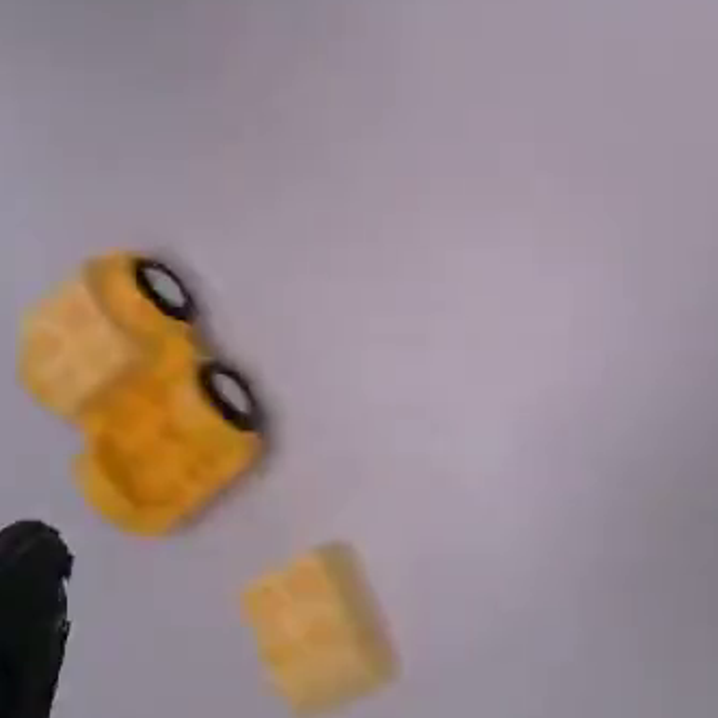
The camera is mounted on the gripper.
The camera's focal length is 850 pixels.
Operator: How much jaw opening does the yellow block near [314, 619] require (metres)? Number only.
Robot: 0.040
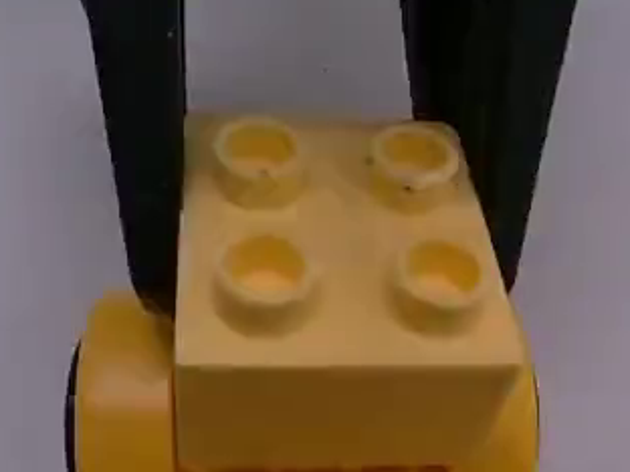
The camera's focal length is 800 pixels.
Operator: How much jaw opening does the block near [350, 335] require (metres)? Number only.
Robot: 0.032
